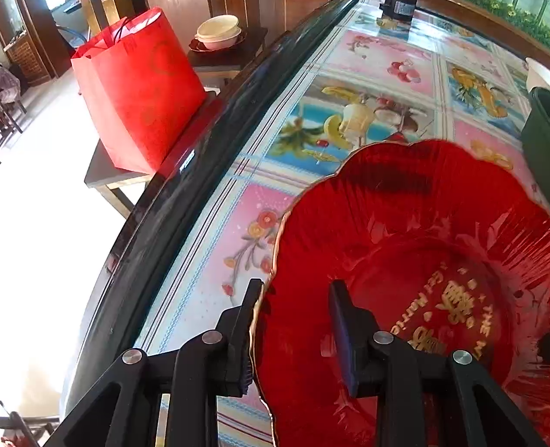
> The surface at (267, 432) is how far from the camera?
About 4.1 inches from the camera.
> Find the depth of the surface at (129, 200).
The surface at (129, 200) sits about 27.5 inches away.
> I need to know if the surface at (194, 358) is closer than 2.1 inches to the camera. Write 1 for yes and 0 for no.
0
> Depth of the surface at (389, 187) from the viewer?
Maybe 5.2 inches.
> So how far away from us is the surface at (466, 125) in this picture?
Roughly 7.8 inches.
> From where this photo was taken, how far away is the surface at (471, 199)?
That's 5.2 inches.
> Quick one: depth of the surface at (356, 281)?
The surface at (356, 281) sits about 5.3 inches away.
